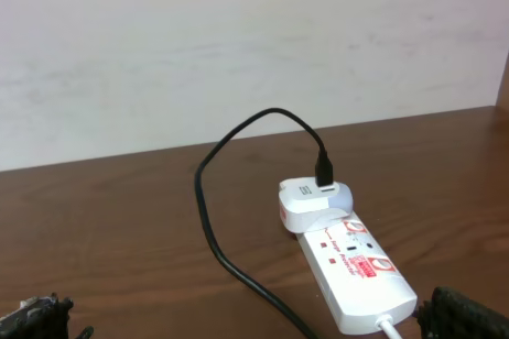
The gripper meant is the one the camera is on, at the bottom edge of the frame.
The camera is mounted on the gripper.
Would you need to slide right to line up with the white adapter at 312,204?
yes

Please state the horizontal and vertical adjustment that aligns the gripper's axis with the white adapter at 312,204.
right 70 mm, down 76 mm

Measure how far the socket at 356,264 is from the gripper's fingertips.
229 mm

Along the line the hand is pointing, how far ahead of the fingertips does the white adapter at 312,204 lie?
234 mm

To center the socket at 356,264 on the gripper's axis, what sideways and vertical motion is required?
right 99 mm, down 105 mm

